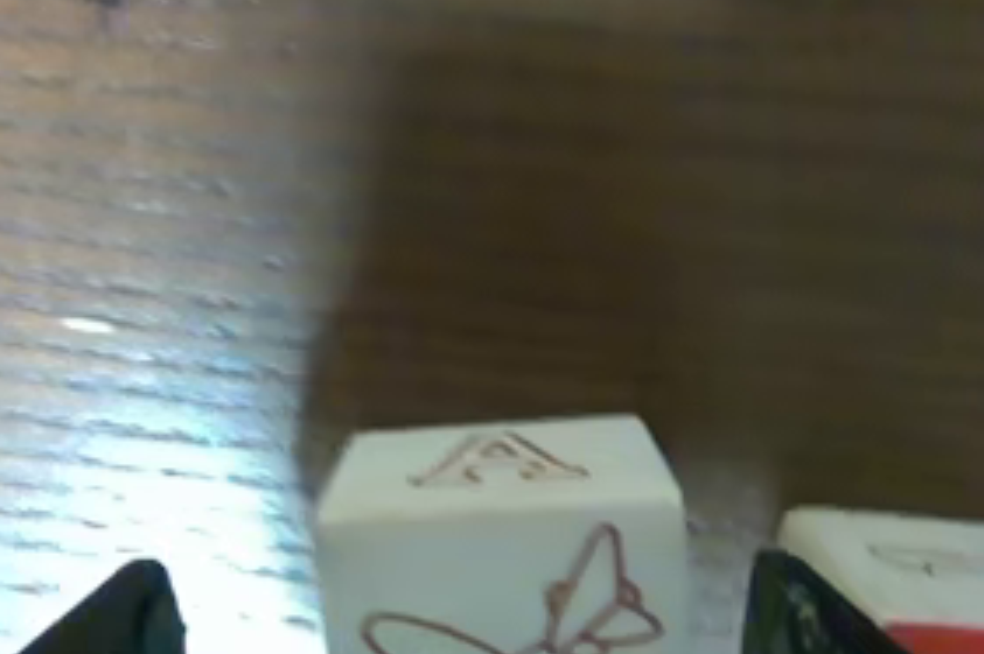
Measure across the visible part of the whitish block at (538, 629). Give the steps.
Physical span ≈ 3.0 cm
Opposite edges: (326, 641), (689, 622)
Apparent span = √((689 − 326)² + (641 − 622)²) = 363 px
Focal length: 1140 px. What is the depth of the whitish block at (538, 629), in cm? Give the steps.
Depth = focal length × physical span / apparent span = 1140 × 3.0 / 363 = 9.4 cm
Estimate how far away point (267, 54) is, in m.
0.121
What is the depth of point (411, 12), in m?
0.120
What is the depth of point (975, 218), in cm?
11.8
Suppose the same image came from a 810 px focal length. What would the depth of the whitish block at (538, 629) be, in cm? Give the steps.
Depth = focal length × physical span / apparent span = 810 × 3.0 / 363 = 6.7 cm
